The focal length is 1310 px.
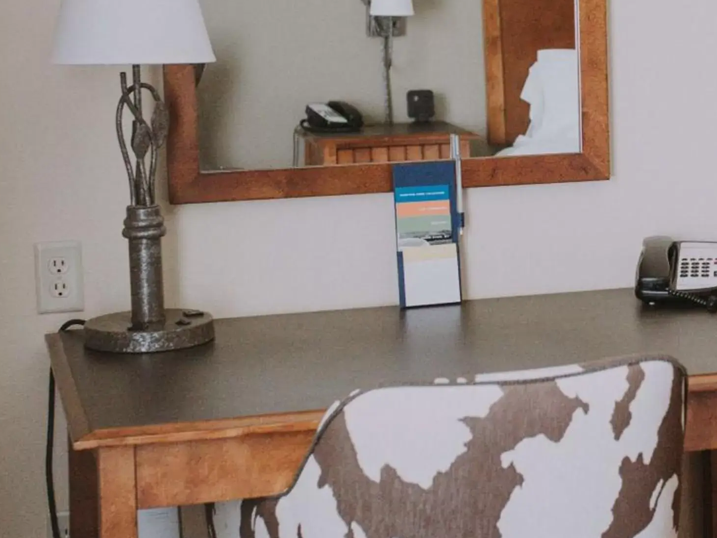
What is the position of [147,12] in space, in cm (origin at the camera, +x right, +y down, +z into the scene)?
(-28, -34, 172)

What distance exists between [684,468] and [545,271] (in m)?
0.44

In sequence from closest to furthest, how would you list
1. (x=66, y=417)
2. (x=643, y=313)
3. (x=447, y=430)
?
1. (x=447, y=430)
2. (x=66, y=417)
3. (x=643, y=313)

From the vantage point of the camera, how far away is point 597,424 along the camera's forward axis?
4.49 feet

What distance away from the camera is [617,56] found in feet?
7.08

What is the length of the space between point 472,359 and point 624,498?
14.9 inches

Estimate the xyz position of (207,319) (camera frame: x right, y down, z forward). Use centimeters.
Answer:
(-22, 7, 193)

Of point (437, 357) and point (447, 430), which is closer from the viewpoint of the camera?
point (447, 430)

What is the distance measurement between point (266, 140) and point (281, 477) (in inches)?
25.8

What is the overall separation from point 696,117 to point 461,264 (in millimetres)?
478

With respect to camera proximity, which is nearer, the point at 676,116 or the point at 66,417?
the point at 66,417

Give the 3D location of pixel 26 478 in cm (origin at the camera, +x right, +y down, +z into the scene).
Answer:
(-52, 32, 207)

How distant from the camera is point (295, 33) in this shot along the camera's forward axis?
6.61 ft

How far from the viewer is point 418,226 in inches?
81.9

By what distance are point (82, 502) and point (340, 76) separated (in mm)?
745

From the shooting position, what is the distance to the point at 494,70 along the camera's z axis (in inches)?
82.5

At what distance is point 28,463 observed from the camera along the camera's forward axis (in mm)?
2064

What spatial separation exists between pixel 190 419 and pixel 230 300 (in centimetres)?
58

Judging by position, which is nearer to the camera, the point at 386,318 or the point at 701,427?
the point at 701,427

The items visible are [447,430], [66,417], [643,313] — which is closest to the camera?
[447,430]

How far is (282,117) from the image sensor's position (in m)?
2.04

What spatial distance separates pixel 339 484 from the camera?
138 cm

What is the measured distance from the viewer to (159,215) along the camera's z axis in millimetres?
1873
